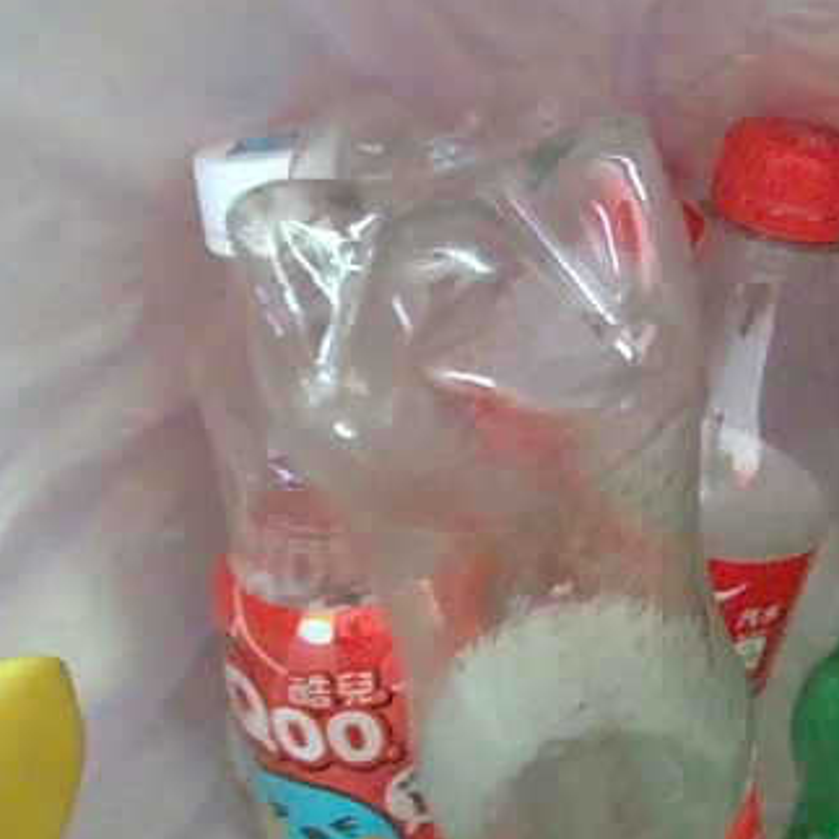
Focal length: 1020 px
Query: In a list sorted by decreasing x-coordinate, would an object exactly at the image centre come before or after the red-capped bottle at <777, 370>?
Result: After.
Query: Should a hand pushing the red-capped bottle at <777, 370> toward the gripper rest on its left side, camera's view?
Result: No.
